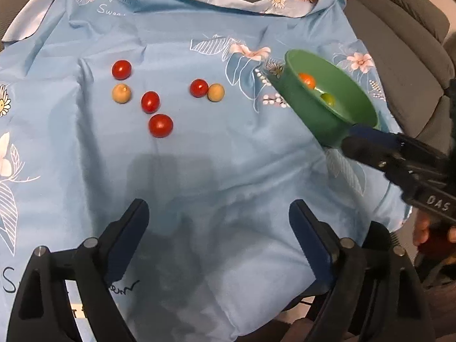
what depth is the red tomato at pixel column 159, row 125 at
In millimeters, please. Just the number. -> 219
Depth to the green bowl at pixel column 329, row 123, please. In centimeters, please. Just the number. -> 25.0
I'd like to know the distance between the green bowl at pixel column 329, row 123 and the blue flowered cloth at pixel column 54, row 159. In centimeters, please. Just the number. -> 35.3
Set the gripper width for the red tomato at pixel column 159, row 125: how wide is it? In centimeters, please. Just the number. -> 2.9
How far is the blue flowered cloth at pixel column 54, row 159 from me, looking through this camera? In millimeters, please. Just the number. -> 169
